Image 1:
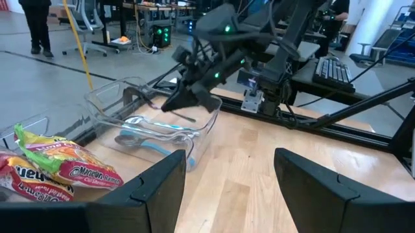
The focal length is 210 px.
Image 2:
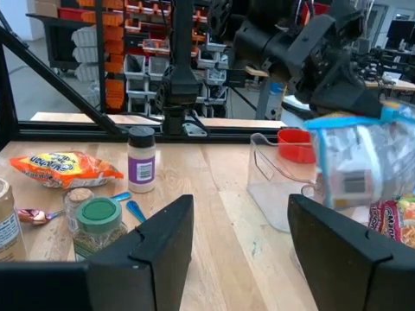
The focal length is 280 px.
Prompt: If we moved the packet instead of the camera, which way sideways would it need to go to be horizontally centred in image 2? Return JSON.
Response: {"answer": "left"}

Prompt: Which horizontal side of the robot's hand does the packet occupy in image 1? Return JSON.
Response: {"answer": "left"}

